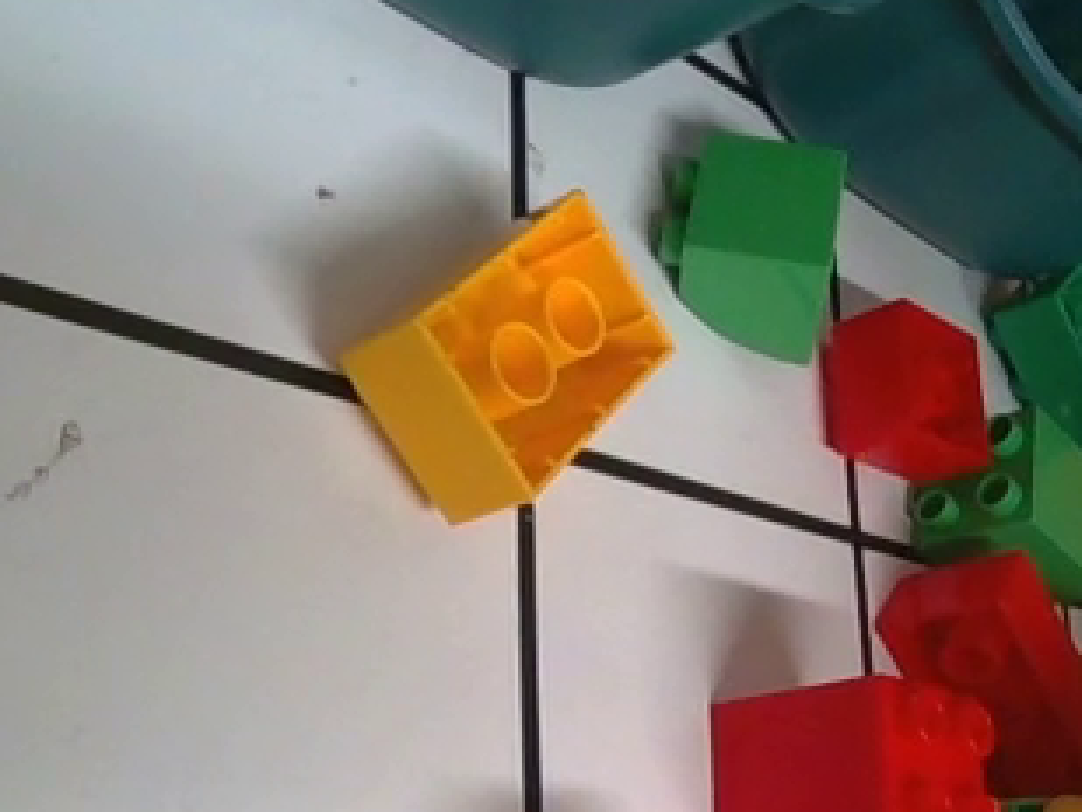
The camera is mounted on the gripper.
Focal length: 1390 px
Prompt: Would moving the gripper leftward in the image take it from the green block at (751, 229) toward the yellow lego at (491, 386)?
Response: Yes

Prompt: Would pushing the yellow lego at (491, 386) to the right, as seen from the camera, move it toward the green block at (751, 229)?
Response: Yes

